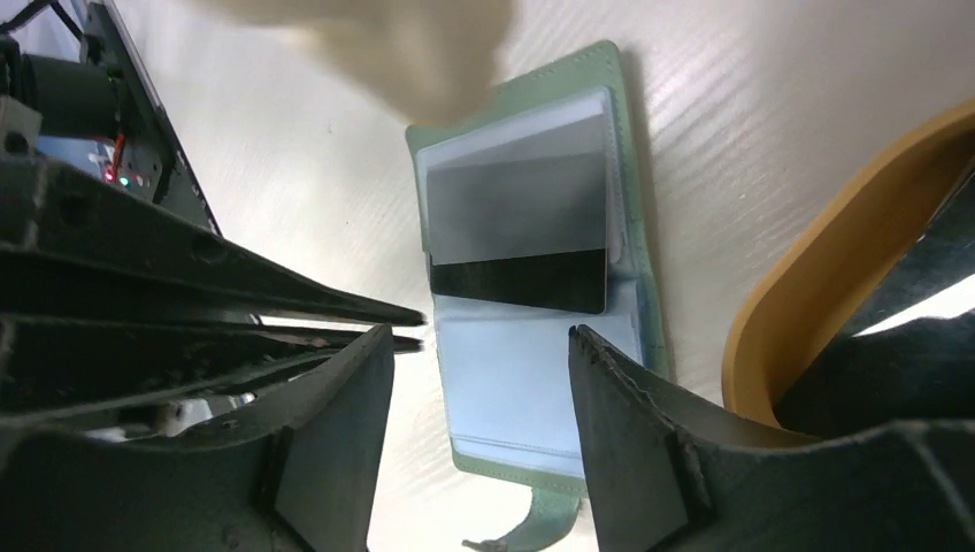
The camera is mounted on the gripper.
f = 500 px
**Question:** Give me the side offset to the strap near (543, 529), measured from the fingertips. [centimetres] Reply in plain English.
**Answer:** To line the gripper up with the strap near (543, 529), it needs to move 2.5 centimetres right.

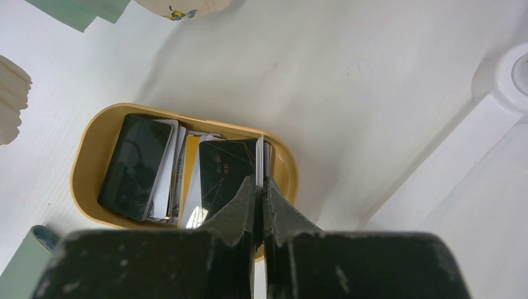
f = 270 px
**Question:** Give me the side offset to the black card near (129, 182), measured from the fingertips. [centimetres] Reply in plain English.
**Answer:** To line the gripper up with the black card near (129, 182), it needs to move 11.4 centimetres left.

